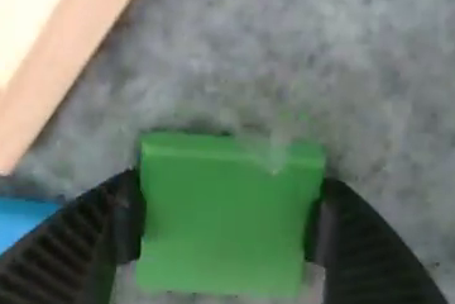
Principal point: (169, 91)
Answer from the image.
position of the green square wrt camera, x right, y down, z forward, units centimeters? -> [1.1, 2.4, 11.4]
